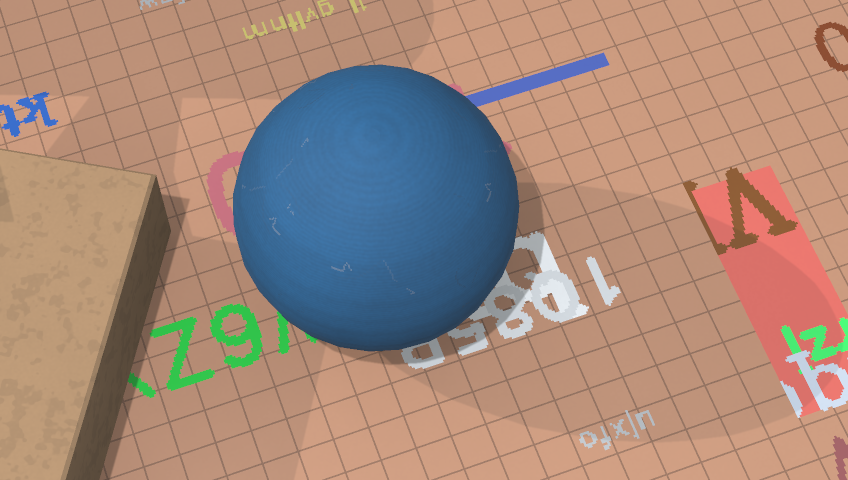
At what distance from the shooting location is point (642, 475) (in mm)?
399

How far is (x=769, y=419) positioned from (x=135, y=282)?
0.141 m

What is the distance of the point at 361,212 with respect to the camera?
0.364m

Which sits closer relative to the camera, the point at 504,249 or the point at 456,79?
the point at 504,249

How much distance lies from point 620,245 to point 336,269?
0.276 feet

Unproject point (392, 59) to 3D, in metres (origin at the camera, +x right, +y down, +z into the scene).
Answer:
(-0.008, -0.044, 0.447)

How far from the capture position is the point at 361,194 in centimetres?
36.4

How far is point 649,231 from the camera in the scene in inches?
16.76

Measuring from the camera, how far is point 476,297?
383mm

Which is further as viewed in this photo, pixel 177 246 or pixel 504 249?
pixel 177 246

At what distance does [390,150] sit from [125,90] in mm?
103

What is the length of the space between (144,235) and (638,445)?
11.6cm

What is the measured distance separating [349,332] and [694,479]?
0.270ft

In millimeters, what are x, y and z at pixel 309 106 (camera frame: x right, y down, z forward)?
(-23, -27, 376)

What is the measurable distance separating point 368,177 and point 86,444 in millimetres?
82

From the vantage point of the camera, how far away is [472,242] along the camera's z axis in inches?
14.66

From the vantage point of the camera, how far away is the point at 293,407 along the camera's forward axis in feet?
1.332

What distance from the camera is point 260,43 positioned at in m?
0.450

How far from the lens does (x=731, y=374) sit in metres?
0.409

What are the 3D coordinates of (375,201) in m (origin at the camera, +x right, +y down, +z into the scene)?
(-0.010, -0.008, 0.364)
